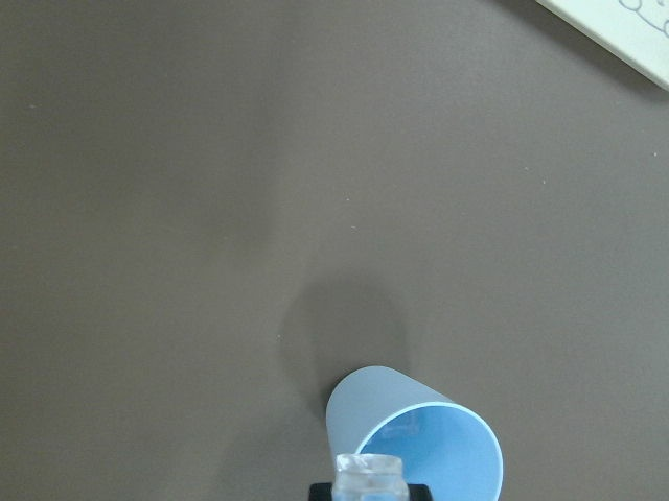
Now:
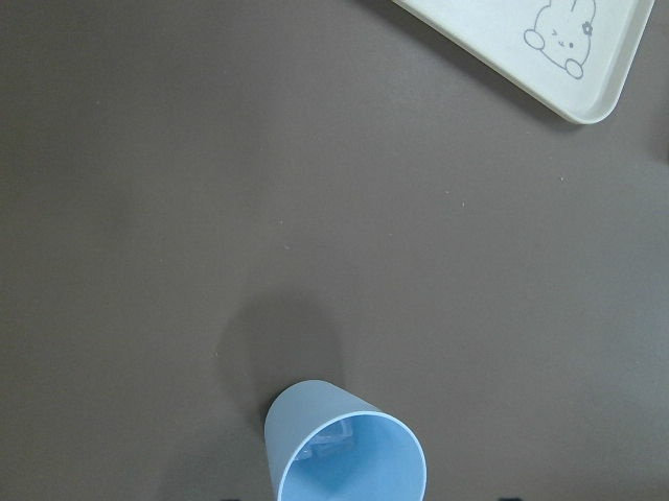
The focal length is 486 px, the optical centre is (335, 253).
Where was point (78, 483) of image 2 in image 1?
[143, 459]
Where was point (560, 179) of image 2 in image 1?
[654, 155]
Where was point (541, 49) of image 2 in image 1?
[637, 10]
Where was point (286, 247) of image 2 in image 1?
[353, 226]
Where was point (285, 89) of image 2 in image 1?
[355, 57]
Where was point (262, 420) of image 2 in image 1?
[324, 404]
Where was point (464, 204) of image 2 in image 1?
[545, 182]
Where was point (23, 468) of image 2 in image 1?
[90, 441]
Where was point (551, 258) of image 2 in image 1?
[640, 243]
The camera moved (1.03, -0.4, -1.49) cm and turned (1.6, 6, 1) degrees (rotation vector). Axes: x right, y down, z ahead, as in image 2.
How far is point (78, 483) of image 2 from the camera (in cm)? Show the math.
Match in image 1: (143, 459)
Lens distortion: small
Corrected for the turn = (143, 459) rotated by (-1.6, -6, -1) degrees = (82, 490)
Shift in y = 490 - 483 = 7 px, too small to triangulate
Depth by eye ~ 26.8 cm
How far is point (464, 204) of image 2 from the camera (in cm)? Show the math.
Match in image 1: (545, 182)
Lens distortion: small
Corrected for the turn = (545, 182) rotated by (-1.6, -6, -1) degrees = (485, 195)
Shift in x = 485 - 464 = 21 px
Pixels from centre = 485 - 335 = 150 px
Depth = (focal length * move right - pixels from centre * move ahead) / shift = (486 * 1.03 - 150 * (-1.49)) / 21 = (500.58 - (-223.5)) / 21 = 724.08 / 21 = 34.5 cm
